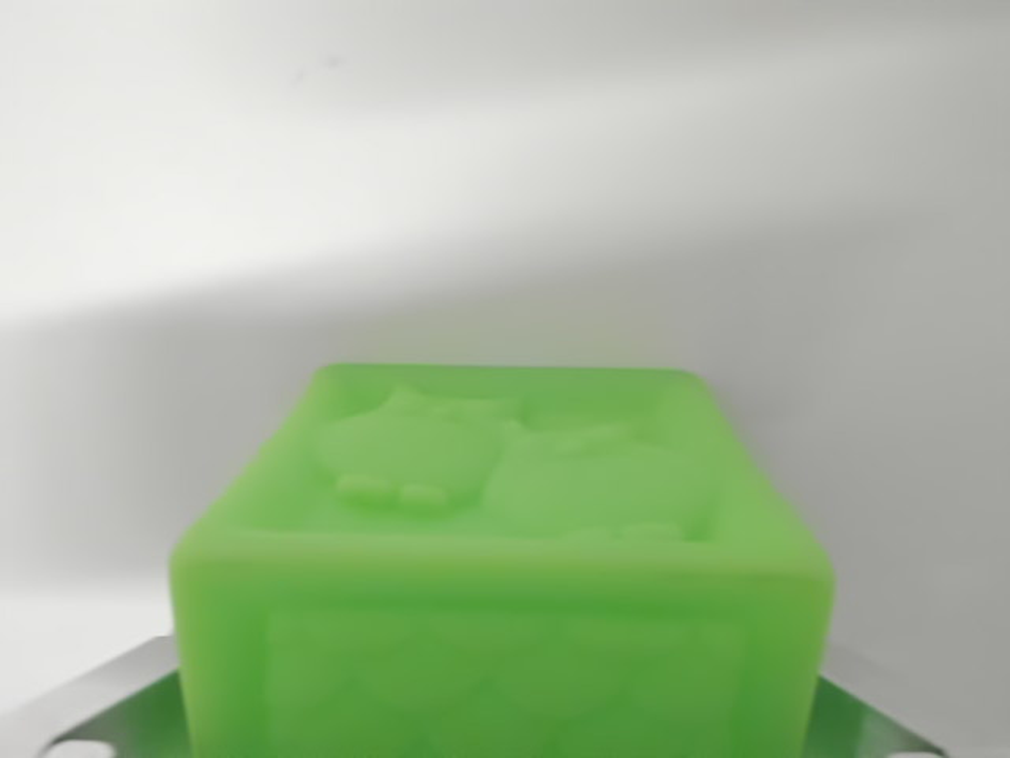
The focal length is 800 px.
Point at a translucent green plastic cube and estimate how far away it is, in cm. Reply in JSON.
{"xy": [464, 561], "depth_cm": 7.1}
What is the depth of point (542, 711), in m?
0.076
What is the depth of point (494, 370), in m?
0.110
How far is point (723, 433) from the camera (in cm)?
9.6
